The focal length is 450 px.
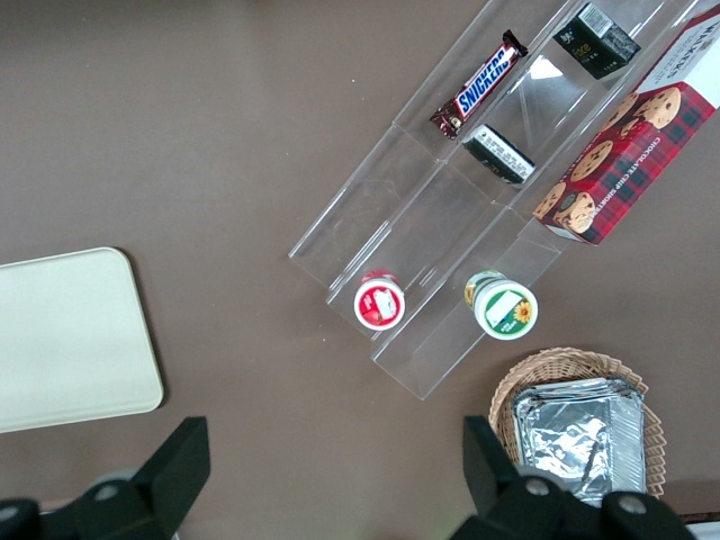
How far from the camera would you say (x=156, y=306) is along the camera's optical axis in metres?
0.656

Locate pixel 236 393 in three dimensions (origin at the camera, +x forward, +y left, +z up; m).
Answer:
(0.674, 0.196, -0.191)

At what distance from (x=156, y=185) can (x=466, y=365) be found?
1.667ft

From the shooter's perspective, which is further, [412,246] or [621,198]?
[412,246]

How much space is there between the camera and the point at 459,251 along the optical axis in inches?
24.28

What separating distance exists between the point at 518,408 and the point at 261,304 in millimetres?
386

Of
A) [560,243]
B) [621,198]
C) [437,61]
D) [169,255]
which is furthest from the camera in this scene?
[169,255]

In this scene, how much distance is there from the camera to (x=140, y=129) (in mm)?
609

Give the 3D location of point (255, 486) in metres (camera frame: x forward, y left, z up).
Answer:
(0.702, 0.174, -0.344)

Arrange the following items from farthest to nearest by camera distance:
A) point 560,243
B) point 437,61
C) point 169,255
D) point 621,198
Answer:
point 169,255 → point 437,61 → point 560,243 → point 621,198

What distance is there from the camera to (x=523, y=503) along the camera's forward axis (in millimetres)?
95

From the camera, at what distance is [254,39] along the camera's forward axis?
58.2cm

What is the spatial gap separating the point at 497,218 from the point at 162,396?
21.71 inches

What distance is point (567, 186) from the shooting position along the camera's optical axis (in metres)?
0.449

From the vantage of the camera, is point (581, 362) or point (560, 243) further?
point (581, 362)

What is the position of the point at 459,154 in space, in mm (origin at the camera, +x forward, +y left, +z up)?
(596, -124, 150)

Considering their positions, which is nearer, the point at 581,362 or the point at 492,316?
the point at 492,316

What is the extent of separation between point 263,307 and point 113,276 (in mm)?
220

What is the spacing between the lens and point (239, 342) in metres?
0.659

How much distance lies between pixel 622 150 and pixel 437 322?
1.029 ft

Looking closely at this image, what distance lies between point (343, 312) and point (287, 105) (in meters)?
0.289

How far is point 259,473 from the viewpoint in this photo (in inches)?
27.43

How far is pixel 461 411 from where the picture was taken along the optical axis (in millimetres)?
666
